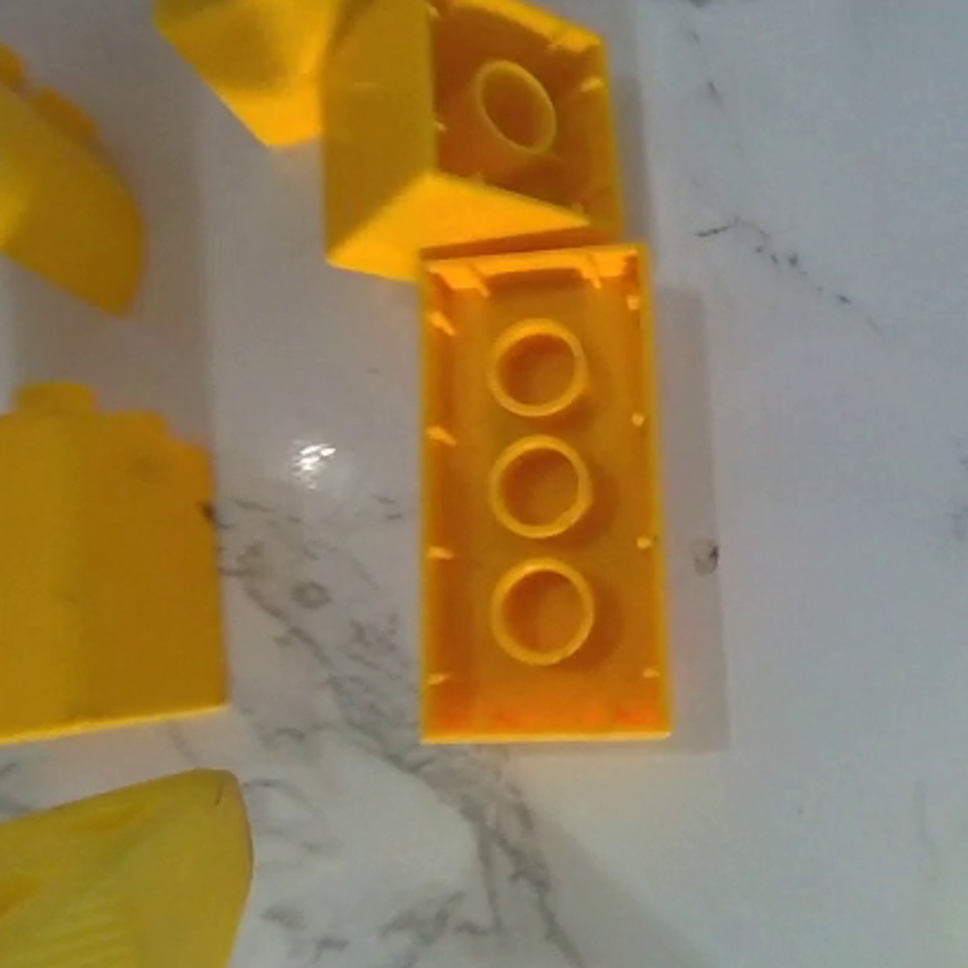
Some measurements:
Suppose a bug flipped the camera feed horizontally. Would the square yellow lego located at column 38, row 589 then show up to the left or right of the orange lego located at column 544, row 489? right
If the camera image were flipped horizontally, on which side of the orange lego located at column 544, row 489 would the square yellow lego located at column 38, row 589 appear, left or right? right
